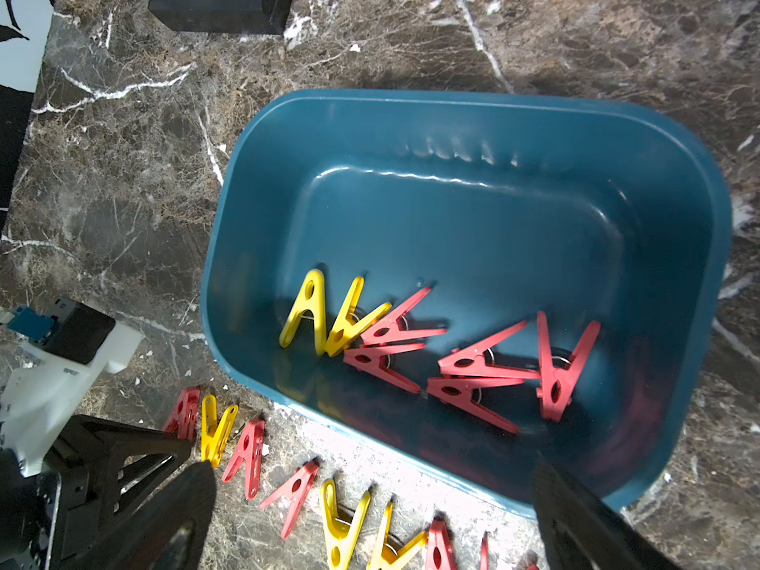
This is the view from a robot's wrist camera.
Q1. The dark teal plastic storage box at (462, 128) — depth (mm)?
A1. The camera is 168 mm from the dark teal plastic storage box at (462, 128).

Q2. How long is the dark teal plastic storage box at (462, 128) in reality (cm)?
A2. About 24.4 cm.

